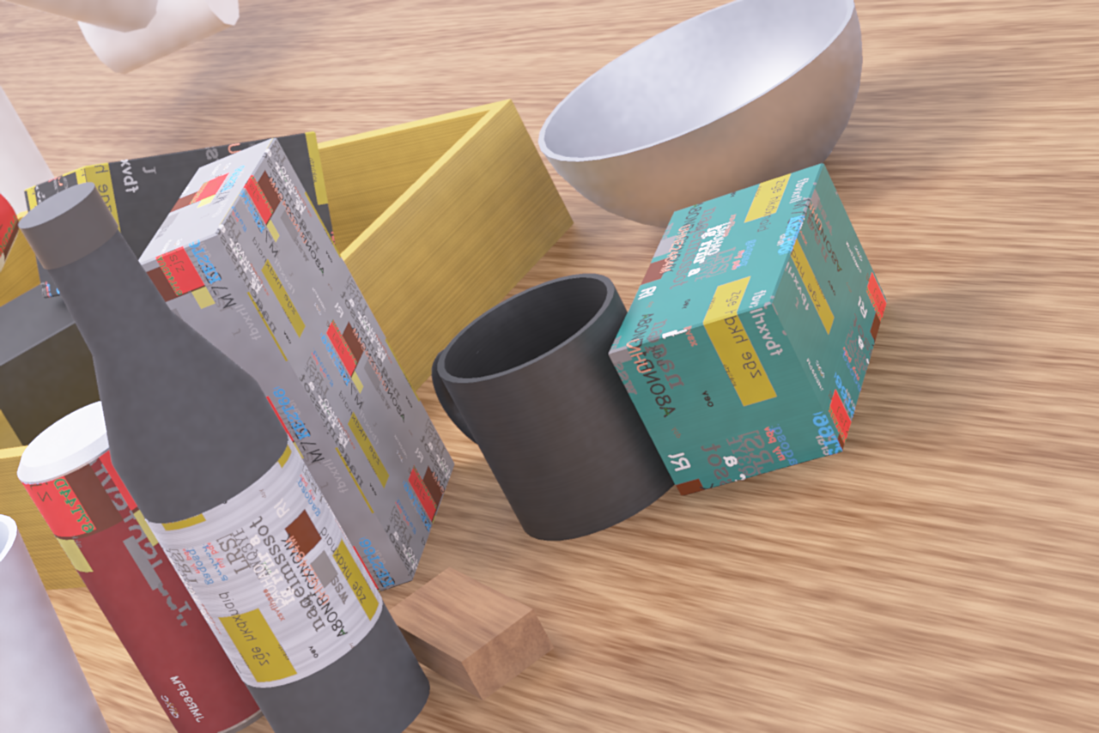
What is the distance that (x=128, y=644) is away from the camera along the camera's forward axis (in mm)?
1037

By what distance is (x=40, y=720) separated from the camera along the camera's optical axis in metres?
1.027

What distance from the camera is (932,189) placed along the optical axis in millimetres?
1205

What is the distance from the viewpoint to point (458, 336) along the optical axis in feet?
3.568

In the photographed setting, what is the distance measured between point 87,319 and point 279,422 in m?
0.082

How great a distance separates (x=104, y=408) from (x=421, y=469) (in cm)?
22.3

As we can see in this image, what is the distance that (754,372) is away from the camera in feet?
3.323

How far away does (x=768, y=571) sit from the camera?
967 mm

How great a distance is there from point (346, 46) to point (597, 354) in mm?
929

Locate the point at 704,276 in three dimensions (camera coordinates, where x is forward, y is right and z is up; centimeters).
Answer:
(104.7, 6.1, 3.5)

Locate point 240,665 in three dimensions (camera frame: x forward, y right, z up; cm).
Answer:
(97.8, -11.4, -11.0)

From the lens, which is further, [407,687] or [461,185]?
[461,185]

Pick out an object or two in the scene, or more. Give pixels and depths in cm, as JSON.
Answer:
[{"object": "box", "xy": [751, 332], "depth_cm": 100.4}]

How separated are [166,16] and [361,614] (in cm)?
102.1

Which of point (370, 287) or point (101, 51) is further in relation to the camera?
point (101, 51)

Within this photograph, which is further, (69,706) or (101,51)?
(101,51)

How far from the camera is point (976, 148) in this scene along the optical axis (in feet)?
4.010

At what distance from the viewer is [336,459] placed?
1.073 m
